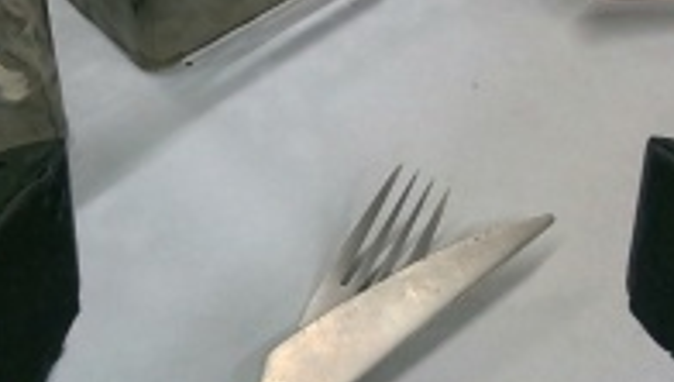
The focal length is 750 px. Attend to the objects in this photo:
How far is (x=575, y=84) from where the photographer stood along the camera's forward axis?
0.290 meters

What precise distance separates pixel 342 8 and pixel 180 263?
13.0cm

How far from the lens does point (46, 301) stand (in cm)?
8.6

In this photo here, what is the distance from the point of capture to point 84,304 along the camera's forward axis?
0.690 ft

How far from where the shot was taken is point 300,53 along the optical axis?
0.915 feet

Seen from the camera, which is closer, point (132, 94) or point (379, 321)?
point (379, 321)

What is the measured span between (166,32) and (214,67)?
0.082 feet

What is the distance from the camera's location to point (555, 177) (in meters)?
0.262

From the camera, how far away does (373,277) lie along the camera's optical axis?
0.227 m

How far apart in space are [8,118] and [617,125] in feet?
0.694

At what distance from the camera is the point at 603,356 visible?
22.7 cm

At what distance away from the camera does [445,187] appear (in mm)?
253

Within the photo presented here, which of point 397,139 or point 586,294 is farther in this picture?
point 397,139

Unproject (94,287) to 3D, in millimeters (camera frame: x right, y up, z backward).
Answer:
(-70, -28, -213)

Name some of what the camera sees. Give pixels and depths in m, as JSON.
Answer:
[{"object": "fork", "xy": [383, 239], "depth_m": 0.229}, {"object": "knife", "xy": [376, 318], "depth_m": 0.210}]

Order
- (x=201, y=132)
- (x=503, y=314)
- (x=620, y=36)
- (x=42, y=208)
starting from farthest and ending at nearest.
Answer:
(x=620, y=36) → (x=201, y=132) → (x=503, y=314) → (x=42, y=208)

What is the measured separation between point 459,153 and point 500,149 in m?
0.016

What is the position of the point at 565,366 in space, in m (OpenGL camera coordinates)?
(0.065, -0.050, -0.223)
